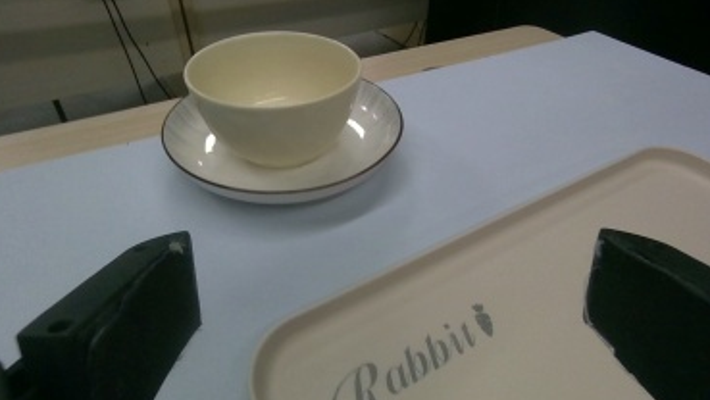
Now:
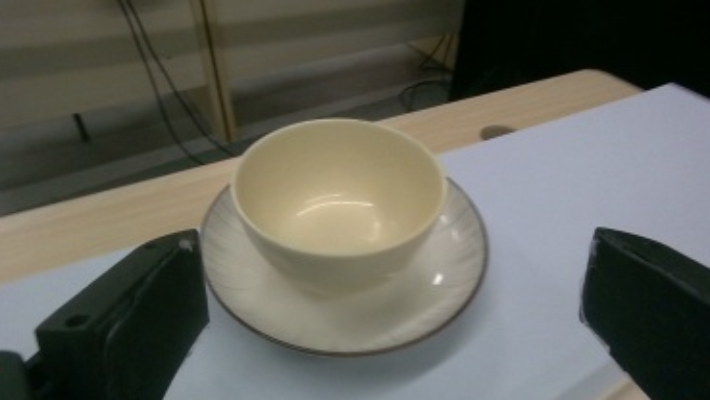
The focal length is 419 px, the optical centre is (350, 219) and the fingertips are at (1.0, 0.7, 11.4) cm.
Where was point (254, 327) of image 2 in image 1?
[209, 181]
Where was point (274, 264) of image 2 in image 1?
[223, 136]
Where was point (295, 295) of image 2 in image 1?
[244, 173]
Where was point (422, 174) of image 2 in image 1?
[345, 65]
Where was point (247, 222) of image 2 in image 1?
[197, 93]
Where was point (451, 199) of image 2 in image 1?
[371, 89]
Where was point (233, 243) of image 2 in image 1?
[193, 138]
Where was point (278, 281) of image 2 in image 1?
[231, 165]
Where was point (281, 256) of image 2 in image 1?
[229, 122]
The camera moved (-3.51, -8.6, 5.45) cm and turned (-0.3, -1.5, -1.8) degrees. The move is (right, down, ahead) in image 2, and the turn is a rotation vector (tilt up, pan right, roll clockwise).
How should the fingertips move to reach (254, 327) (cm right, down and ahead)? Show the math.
In image 1: (209, 181)
Lens distortion: small
Corrected for the turn = (209, 181) rotated by (0.3, 1.5, 1.8) degrees = (222, 175)
Parallax in y = 175 - 327 = -152 px
Pixels from centre = 175 - 219 = -44 px
Depth = (focal length * move down - pixels from centre * move ahead) / parallax = (419 * (-8.6) - (-44) * 5.45) / (-152) = (-3603.4 - (-239.8)) / (-152) = -3363.6 / (-152) = 22.1 cm
Right of the camera = (x - centre x) * depth / focal length = (254 - 350) * 22.1 / 419 = -5.1 cm
Down from the camera = (y - centre y) * depth / focal length = (327 - 219) * 22.1 / 419 = 5.7 cm
From the fingertips = (right, down, depth) - fingertips = (-5.1, 5.7, 22.1) - (1.0, 0.7, 11.4) = (-6.1, 5.0, 10.7) cm
Is that point where the fingertips would close? no
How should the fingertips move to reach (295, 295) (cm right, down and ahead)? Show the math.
In image 1: (244, 173)
Lens distortion: small
Corrected for the turn = (244, 173) rotated by (0.3, 1.5, 1.8) degrees = (257, 168)
Parallax in y = 168 - 295 = -127 px
Pixels from centre = 168 - 219 = -51 px
Depth = (focal length * move down - pixels from centre * move ahead) / parallax = (419 * (-8.6) - (-51) * 5.45) / (-127) = (-3603.4 - (-277.95)) / (-127) = -3325.45 / (-127) = 26.2 cm
Right of the camera = (x - centre x) * depth / focal length = (295 - 350) * 26.2 / 419 = -3.4 cm
Down from the camera = (y - centre y) * depth / focal length = (295 - 219) * 26.2 / 419 = 4.8 cm
From the fingertips = (right, down, depth) - fingertips = (-3.4, 4.8, 26.2) - (1.0, 0.7, 11.4) = (-4.4, 4.1, 14.8) cm
Is that point where the fingertips would close? no
